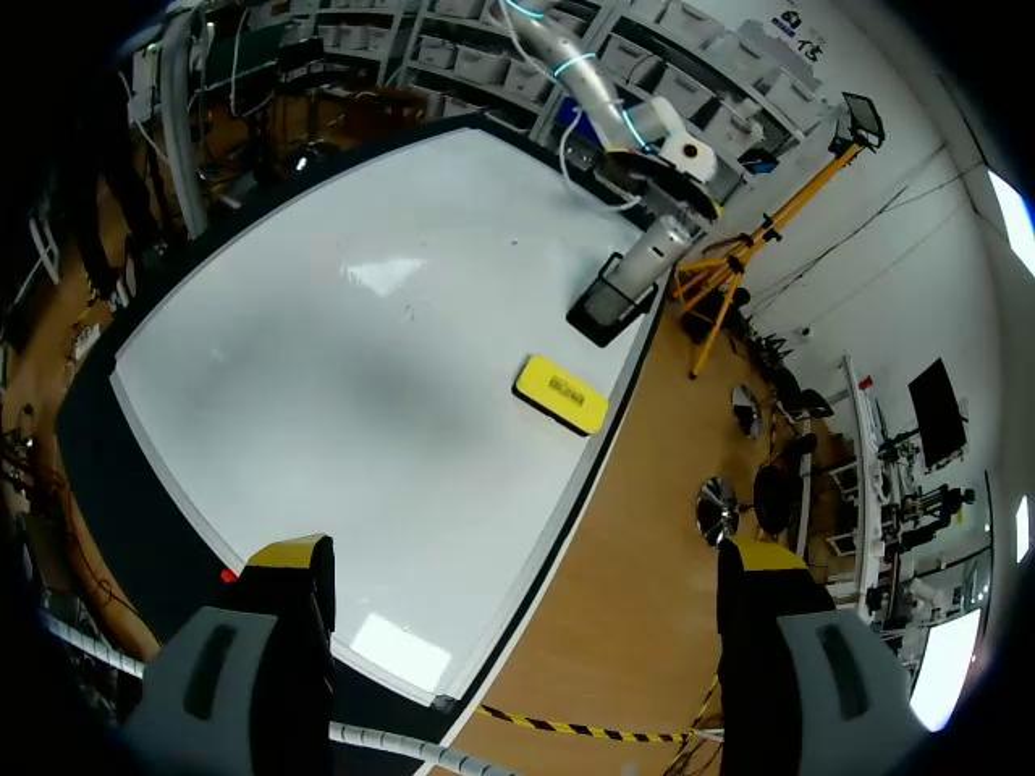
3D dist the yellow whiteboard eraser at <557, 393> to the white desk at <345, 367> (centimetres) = 23.6
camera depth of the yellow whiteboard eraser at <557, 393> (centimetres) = 38.3
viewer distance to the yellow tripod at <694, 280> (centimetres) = 177.4
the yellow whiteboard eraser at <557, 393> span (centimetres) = 11.3
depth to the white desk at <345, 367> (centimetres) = 32.7
